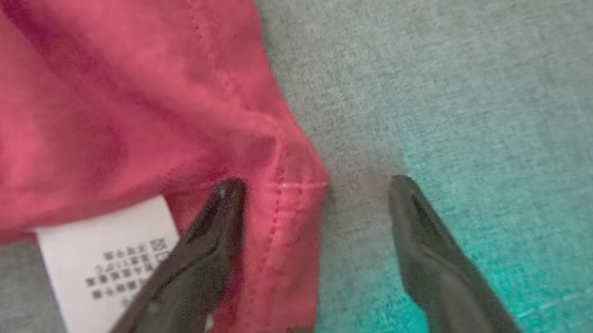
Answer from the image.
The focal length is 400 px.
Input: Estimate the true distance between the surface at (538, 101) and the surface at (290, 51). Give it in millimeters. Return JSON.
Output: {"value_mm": 66}
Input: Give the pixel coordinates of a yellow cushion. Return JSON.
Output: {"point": null}
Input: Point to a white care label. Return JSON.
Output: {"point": [100, 268]}
